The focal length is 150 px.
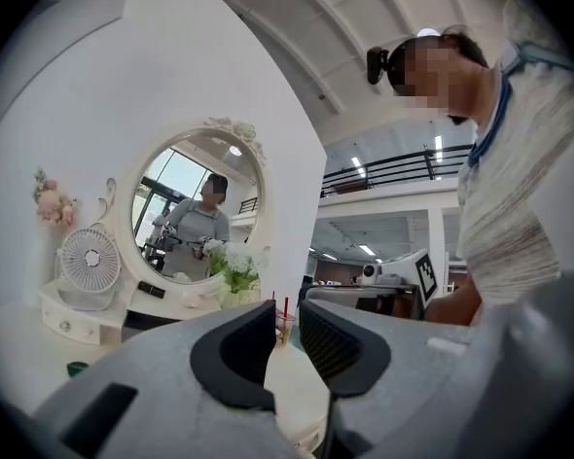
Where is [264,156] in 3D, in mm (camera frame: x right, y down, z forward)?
(-103, -332, 619)

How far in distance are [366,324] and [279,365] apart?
0.53 m

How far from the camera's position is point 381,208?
239.7 centimetres

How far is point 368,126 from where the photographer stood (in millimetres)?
3177

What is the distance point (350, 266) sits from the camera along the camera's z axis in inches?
203.05

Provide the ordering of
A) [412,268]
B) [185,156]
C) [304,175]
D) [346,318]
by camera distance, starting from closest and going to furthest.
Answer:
[346,318] → [412,268] → [185,156] → [304,175]

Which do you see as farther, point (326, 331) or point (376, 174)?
point (376, 174)

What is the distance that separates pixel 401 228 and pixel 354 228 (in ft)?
4.07

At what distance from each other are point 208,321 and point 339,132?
16.716ft

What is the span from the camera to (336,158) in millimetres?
4673

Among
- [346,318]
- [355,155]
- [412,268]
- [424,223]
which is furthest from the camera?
[355,155]

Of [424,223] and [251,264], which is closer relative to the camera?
[251,264]

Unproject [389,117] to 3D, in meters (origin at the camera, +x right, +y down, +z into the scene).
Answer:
(2.669, -2.928, 2.786)

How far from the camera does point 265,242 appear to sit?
629mm

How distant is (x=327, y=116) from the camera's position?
4126mm

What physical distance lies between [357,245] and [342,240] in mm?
620

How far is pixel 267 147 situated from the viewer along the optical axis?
634 millimetres

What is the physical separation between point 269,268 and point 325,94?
528.7 centimetres

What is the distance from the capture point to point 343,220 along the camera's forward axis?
318.7 cm

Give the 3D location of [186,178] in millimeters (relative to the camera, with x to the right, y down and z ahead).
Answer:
(-377, -191, 472)

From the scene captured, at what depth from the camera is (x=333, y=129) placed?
13.330 feet

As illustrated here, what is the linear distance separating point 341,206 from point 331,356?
329.1 cm

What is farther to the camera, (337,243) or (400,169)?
(337,243)
